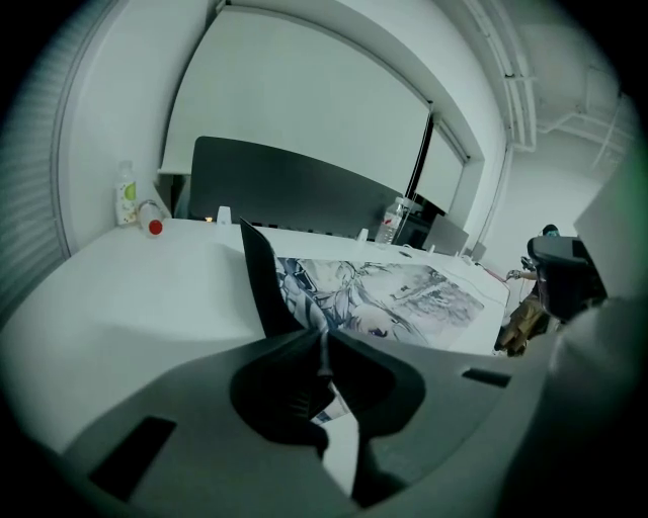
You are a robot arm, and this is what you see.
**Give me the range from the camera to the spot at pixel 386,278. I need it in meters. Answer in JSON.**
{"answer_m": 0.384}

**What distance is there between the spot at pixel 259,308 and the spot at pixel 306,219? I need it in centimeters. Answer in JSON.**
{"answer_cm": 39.7}

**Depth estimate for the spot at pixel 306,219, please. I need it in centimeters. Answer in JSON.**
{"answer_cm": 52.4}

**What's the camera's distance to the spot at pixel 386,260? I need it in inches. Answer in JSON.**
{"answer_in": 20.5}

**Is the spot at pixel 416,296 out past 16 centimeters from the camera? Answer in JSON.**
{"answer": true}

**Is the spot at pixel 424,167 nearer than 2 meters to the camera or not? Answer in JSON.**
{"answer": true}

